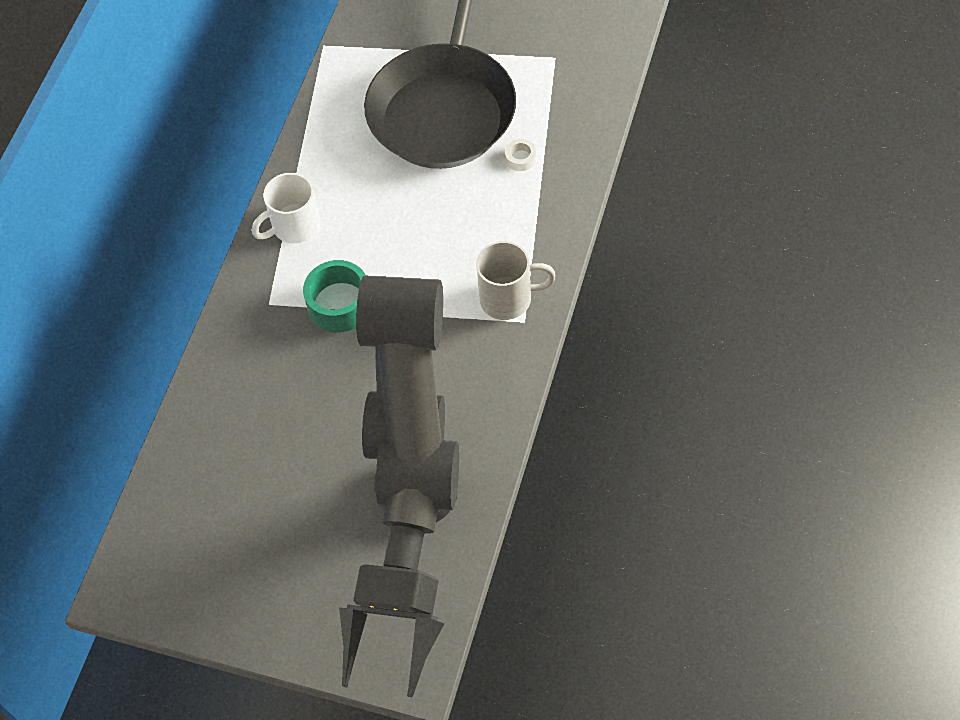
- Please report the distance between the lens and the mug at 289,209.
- approx. 241 cm
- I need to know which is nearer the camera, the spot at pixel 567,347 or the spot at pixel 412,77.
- the spot at pixel 412,77
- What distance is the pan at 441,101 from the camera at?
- approx. 250 cm
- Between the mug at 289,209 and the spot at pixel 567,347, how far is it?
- approx. 100 cm
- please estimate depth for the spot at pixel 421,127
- approx. 247 cm
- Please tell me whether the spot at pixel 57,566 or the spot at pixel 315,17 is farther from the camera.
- the spot at pixel 315,17
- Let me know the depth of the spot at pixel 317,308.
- approx. 226 cm
